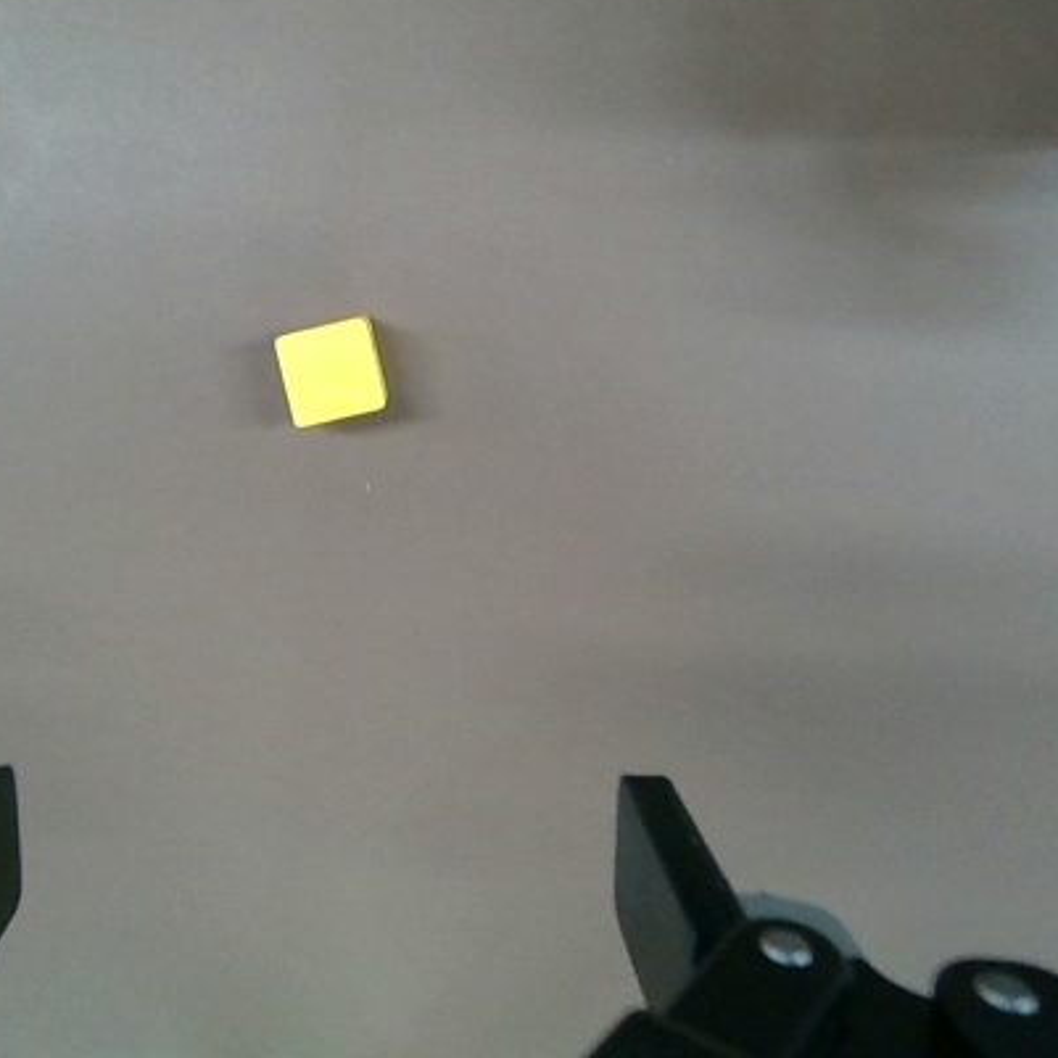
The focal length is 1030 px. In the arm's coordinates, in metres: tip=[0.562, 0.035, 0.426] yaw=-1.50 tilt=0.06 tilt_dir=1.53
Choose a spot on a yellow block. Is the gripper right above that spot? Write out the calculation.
Yellow block: at (331, 365)
Going straight down, the gripper lands at: (413, 450)
Offset right in the picture ≈ -0.040 m
Offset up in the picture ≈ 0.052 m
Picture right, in the arm's axes = (cos(yaw), sin(yaw)) = (cos(-1.50), sin(-1.50)) = (0.071, -0.997)
Picture up, in the arm's axes = (-sin(yaw), cos(yaw)) = (0.997, 0.071)
Move = offset right × picture right + offset up × picture up = -0.040 × (0.071, -0.997) + 0.052 × (0.997, 0.071) = (0.049, 0.044) m
Goal = tip + move = (0.562, 0.035) + (0.049, 0.044) = (0.611, 0.079) m
Distance to move = √(0.049² + 0.044²) = 0.066 m
Lined up (within 0.02 m)? 0.066 ≥ 0.02, so no
